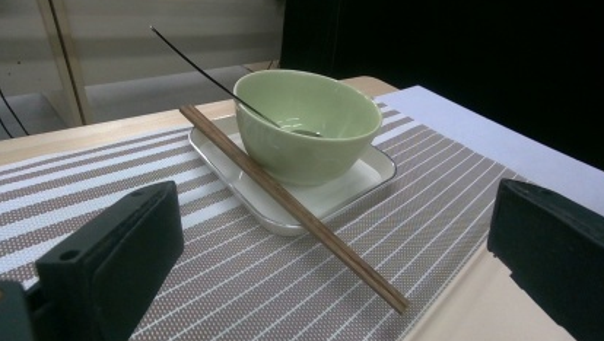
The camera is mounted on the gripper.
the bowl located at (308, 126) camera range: 30.9 centimetres
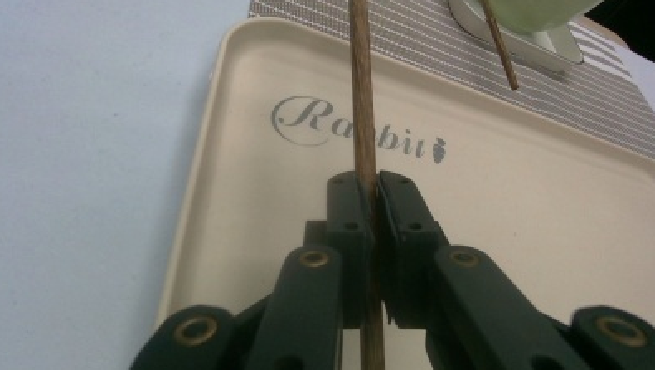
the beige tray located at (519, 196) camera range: 21.4 centimetres
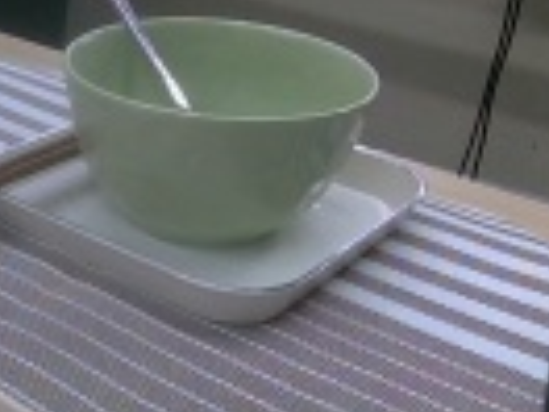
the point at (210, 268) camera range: 35.4 centimetres
